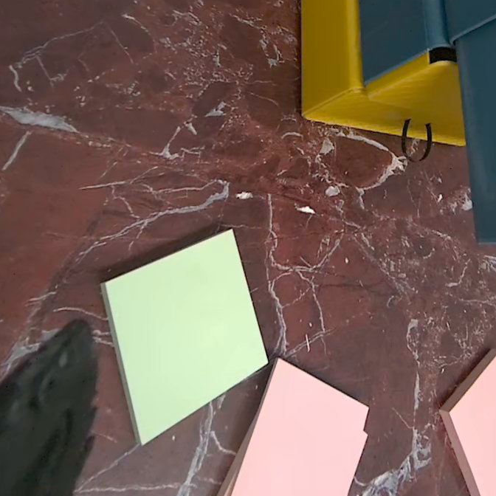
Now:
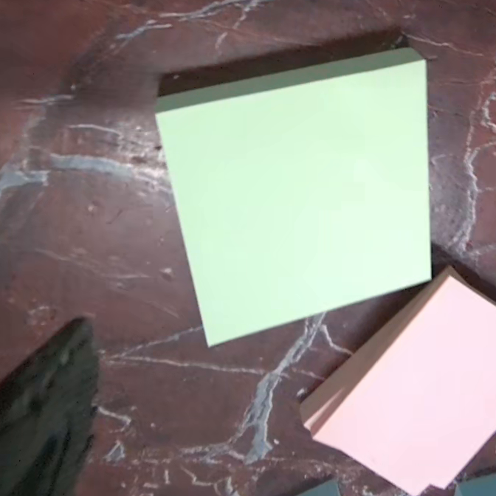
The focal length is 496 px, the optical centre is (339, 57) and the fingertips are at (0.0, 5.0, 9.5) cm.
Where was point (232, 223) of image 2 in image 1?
[148, 346]
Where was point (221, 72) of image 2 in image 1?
[133, 262]
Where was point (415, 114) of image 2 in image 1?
[236, 265]
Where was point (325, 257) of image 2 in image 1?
[203, 361]
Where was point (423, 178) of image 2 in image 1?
[249, 305]
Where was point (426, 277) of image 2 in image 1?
[266, 363]
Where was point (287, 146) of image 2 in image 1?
[173, 291]
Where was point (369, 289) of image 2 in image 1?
[233, 380]
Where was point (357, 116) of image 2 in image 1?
[206, 268]
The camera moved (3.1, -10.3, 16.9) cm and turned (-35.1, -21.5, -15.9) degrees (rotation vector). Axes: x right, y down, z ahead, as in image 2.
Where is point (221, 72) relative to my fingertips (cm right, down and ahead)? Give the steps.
In image 1: (133, 262)
Lens distortion: small, but non-square pixels can throw off triangulation
Depth by eye ≈ 14.2 cm
Right of the camera = (x − centre x) × depth ÷ focal length = (221 − 339) × 14.2 ÷ 496 = -3.4 cm
Down from the camera = (y − centre y) × depth ÷ focal length = (72 − 57) × 14.2 ÷ 496 = 0.4 cm
Offset = (right, down, depth) − fingertips = (-3.4, 0.4, 14.2) − (0.0, 5.0, 9.5) = (-3.4, -4.6, 4.7) cm
Between the fingers? no
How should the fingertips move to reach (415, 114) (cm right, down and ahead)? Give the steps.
In image 1: (236, 265)
Lens distortion: small, but non-square pixels can throw off triangulation
Depth by eye ≈ 15.2 cm
Right of the camera = (x − centre x) × depth ÷ focal length = (415 − 339) × 15.2 ÷ 496 = 2.3 cm
Down from the camera = (y − centre y) × depth ÷ focal length = (114 − 57) × 15.2 ÷ 496 = 1.7 cm
Offset = (right, down, depth) − fingertips = (2.3, 1.7, 15.2) − (0.0, 5.0, 9.5) = (2.3, -3.3, 5.7) cm
Between the fingers? no
